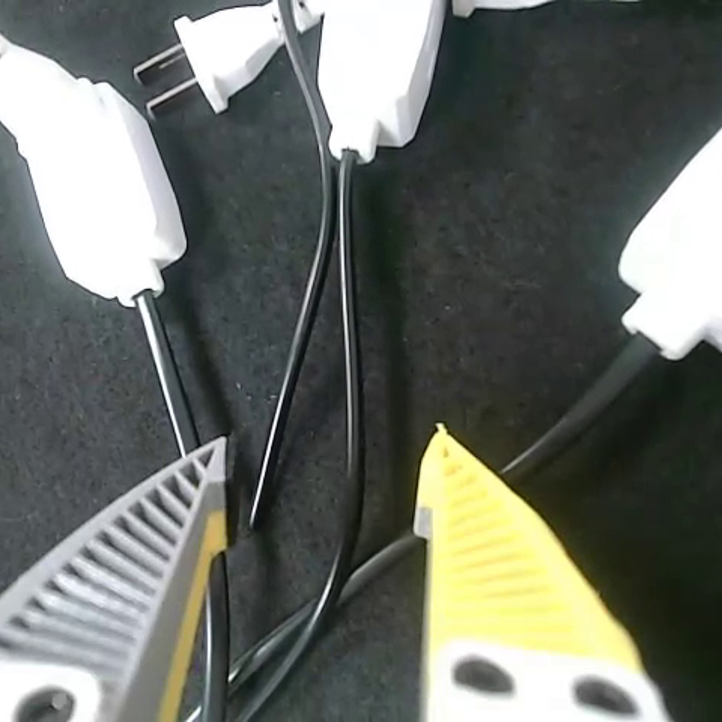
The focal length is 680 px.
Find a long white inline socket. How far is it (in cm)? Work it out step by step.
Pixel: (95, 181)
Opposite edges: (26, 162), (129, 103)
Apparent size = √((129 - 26)² + (162 - 103)²) = 119 px
True size ≈ 3.0 cm
Distance from the camera = focal length × true size / apparent size = 680 × 3.0 / 119 = 17.1 cm
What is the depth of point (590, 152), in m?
0.14
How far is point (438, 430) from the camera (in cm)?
14.4
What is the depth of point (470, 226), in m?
0.15
